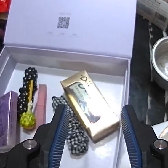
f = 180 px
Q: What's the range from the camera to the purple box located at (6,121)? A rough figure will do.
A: 9 inches
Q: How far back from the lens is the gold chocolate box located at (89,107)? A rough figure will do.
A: 10 inches
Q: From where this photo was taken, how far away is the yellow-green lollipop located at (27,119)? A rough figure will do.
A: 10 inches
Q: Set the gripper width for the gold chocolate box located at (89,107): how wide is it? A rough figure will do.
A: 2 inches
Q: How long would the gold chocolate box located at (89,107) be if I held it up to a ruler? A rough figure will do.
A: 4 inches
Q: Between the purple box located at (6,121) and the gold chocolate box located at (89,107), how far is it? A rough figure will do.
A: 5 inches
